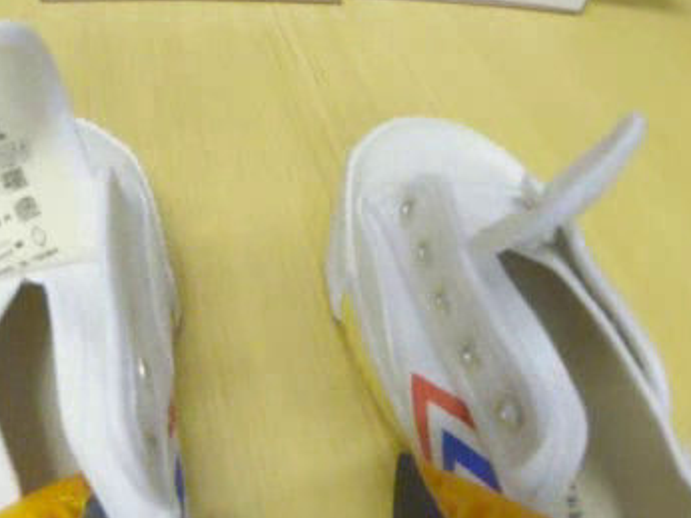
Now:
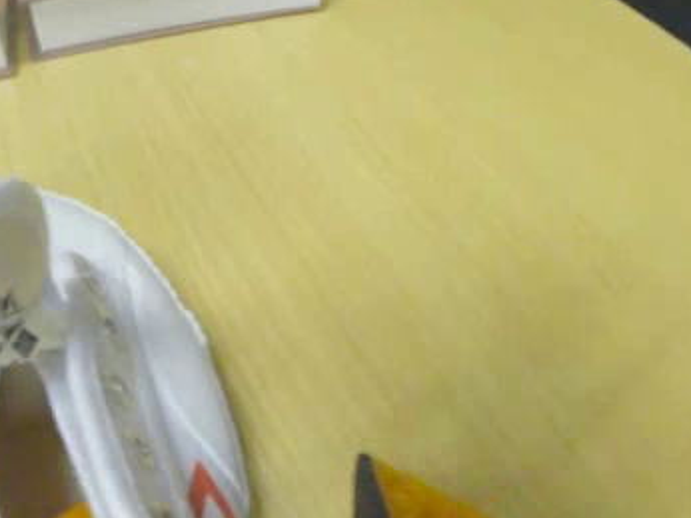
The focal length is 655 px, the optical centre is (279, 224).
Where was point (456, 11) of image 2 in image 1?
[669, 42]
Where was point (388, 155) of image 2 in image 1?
[645, 149]
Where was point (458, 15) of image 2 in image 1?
[670, 46]
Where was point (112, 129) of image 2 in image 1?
[442, 75]
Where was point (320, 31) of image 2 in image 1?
[577, 32]
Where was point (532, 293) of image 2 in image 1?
out of view
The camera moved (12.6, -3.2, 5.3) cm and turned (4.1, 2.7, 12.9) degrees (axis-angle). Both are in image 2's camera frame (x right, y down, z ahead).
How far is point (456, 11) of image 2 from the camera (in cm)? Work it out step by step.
Match in image 1: (669, 42)
Lens distortion: too large to triangulate
Depth by eye ≈ 37.7 cm
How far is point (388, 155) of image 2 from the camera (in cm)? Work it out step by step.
Match in image 1: (645, 149)
Lens distortion: too large to triangulate
Depth by eye ≈ 27.9 cm
